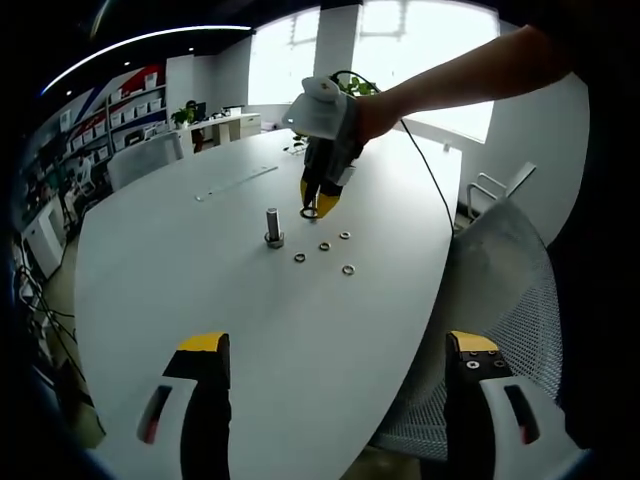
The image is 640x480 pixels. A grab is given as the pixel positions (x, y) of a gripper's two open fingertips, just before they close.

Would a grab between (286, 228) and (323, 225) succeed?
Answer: No

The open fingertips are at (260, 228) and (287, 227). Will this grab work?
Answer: Yes

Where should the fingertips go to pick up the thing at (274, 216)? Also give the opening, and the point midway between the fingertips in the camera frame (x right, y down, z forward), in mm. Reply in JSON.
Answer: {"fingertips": [[256, 229], [290, 224]], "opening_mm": 57, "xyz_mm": [-97, -29, 341]}

